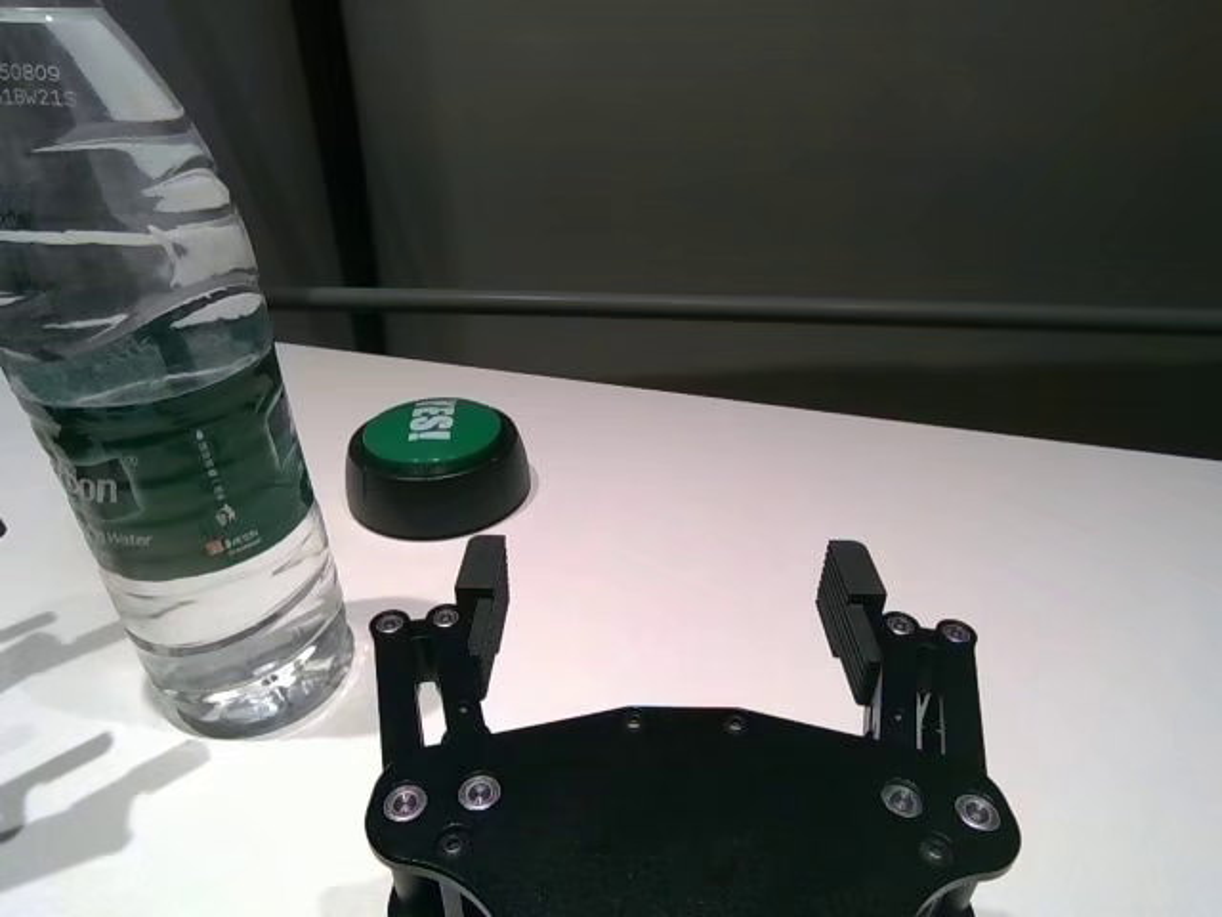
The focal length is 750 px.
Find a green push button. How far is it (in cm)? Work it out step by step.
Position in the image: (438, 457)
Edge pixels: (346, 469), (529, 469)
Apparent size = 529 - 346 = 183 px
Physical size ≈ 8.3 cm
Depth = focal length * physical size / apparent size = 750 * 8.3 / 183 = 34.0 cm
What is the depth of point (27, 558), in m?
0.34
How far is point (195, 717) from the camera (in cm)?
23.5
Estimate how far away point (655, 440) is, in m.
0.42
